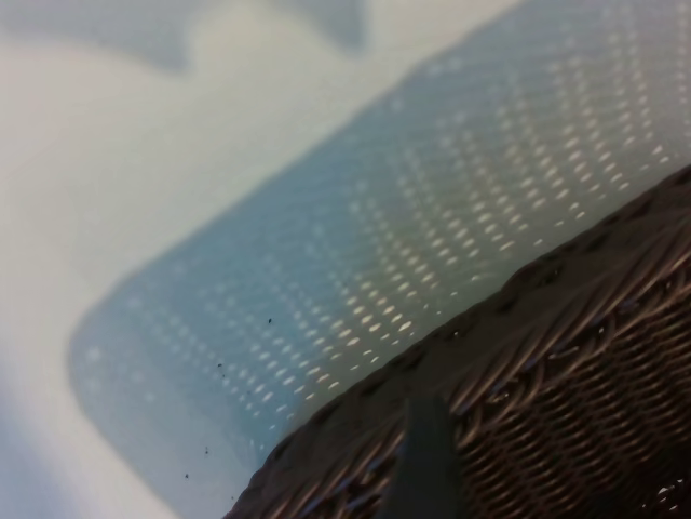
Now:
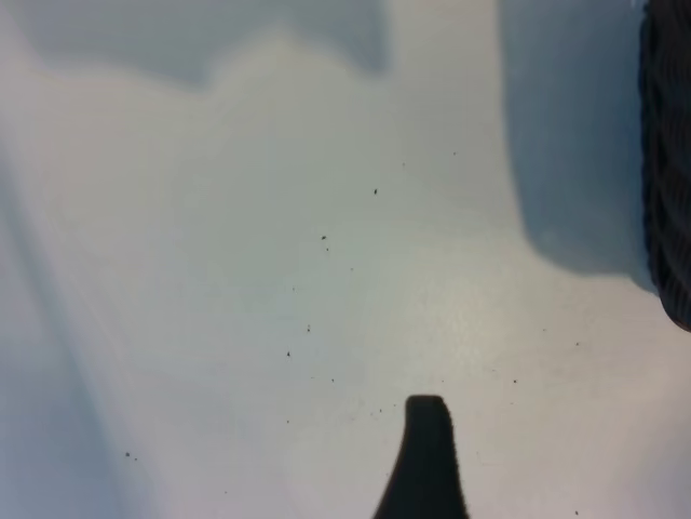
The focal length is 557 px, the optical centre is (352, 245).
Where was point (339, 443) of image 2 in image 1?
out of view
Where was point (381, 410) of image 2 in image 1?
out of view
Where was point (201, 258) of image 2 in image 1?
[92, 394]
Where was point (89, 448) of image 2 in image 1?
out of view
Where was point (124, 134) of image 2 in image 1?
[9, 280]
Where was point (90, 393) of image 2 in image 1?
out of view
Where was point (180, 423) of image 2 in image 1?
out of view
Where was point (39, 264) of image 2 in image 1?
out of view
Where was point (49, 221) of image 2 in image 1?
out of view
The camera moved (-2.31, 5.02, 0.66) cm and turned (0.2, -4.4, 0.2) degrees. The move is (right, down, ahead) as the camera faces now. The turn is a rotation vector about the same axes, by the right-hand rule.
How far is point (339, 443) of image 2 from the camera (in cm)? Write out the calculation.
Match in image 1: out of view, so can't triangulate
Depth: about 22.8 cm
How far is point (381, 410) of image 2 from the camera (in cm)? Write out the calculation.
Match in image 1: out of view, so can't triangulate
Depth: about 22.7 cm
